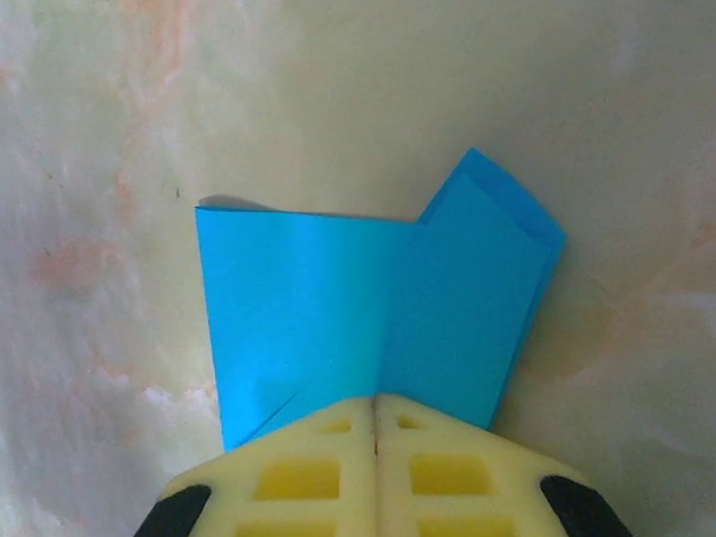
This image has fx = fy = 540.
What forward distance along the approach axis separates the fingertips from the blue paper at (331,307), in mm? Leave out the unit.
12
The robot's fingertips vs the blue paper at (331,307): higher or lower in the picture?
lower
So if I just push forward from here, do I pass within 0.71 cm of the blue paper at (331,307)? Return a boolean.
false
